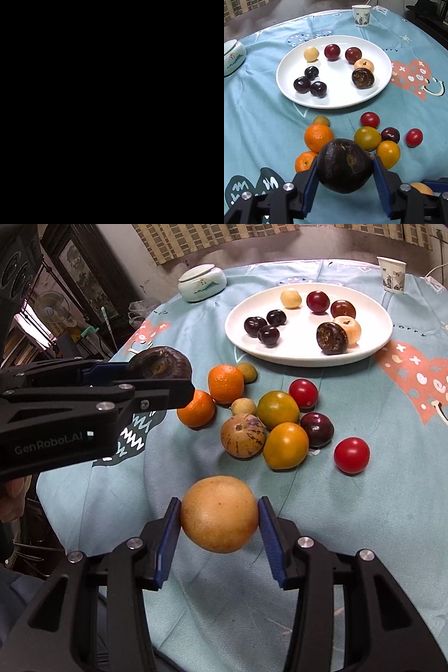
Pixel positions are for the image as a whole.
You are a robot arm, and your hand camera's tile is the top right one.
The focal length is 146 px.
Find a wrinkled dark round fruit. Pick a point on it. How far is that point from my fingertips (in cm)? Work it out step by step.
Where the fingertips would meet: at (346, 160), depth ≈ 13.1 cm
Wrinkled dark round fruit: at (345, 165), depth ≈ 10.0 cm
Forward = object depth - fingertip depth = 10.0 - 13.1 = -3.1 cm
Right of the fingertips ≈ 0.0 cm
Down from the fingertips ≈ -0.4 cm
Distance = √(forward² + right² + down²) = √((-3.1)² + 0.0² + (-0.4)²) = 3.1 cm
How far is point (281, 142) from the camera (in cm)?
23.6
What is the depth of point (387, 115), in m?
0.263
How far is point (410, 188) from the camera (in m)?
0.074
